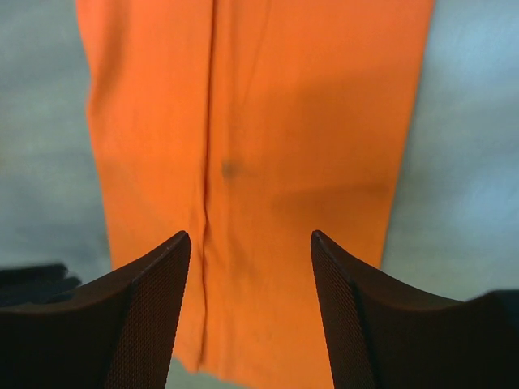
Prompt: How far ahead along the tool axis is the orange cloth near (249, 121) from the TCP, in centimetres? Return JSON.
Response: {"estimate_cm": 8.4}

